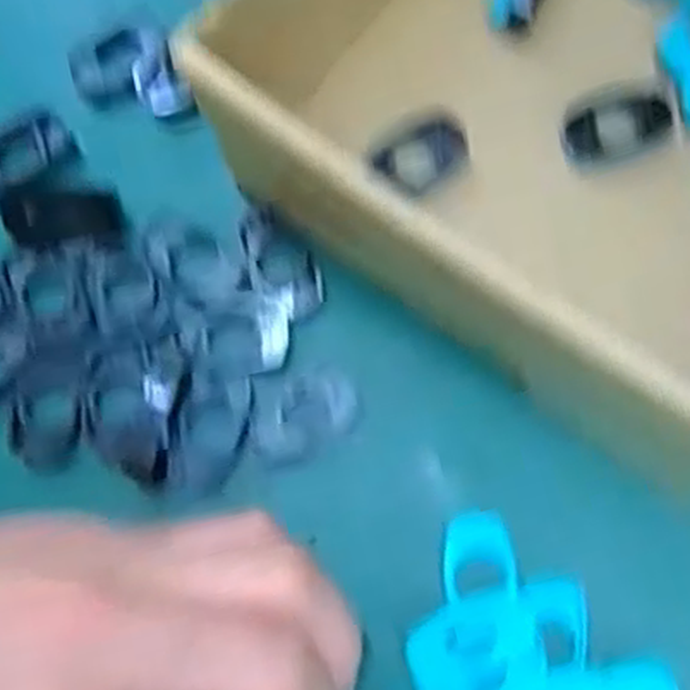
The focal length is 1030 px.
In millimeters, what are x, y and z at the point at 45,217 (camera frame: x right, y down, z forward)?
(-86, -37, 308)

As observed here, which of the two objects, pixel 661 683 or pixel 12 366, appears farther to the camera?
pixel 12 366

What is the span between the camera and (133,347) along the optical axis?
295 millimetres

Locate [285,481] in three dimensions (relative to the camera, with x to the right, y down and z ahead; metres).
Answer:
(-0.016, 0.037, 0.282)

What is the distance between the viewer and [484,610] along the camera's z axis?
261 millimetres

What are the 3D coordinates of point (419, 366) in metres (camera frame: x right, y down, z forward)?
(0.021, 0.006, 0.286)

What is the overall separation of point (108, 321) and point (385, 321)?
0.078 meters

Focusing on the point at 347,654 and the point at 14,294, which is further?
the point at 14,294

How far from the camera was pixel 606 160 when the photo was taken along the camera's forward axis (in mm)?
293

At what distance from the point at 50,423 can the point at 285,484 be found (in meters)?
0.067

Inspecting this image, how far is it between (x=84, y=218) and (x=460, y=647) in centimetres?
16.2

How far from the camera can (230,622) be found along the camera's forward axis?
0.751 feet

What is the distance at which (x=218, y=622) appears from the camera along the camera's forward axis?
22.9 centimetres

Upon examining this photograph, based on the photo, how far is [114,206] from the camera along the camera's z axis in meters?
0.309

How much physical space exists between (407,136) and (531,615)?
13.9 centimetres

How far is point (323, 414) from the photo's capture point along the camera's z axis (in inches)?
11.21

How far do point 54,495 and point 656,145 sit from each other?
19.5cm

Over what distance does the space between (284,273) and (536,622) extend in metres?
0.118

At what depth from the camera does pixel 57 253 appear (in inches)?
12.04

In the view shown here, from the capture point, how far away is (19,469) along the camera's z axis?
0.289 m

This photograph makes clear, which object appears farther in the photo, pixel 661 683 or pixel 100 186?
pixel 100 186
